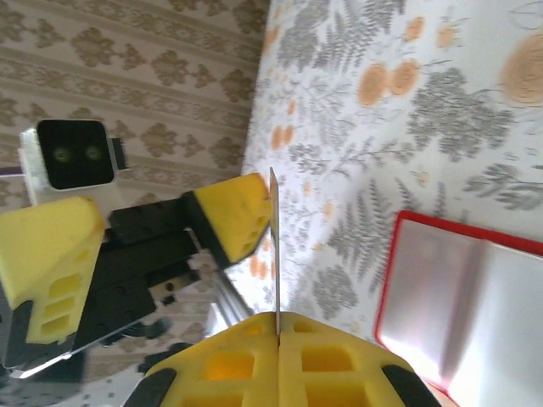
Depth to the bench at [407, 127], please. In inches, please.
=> 10.4 inches
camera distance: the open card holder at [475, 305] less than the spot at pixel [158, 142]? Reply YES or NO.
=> YES
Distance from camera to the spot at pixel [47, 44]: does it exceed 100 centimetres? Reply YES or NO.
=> NO
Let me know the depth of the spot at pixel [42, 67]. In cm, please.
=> 56.8 centimetres
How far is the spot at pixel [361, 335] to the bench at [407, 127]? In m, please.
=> 0.179 metres
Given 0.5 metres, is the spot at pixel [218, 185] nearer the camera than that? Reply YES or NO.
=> YES
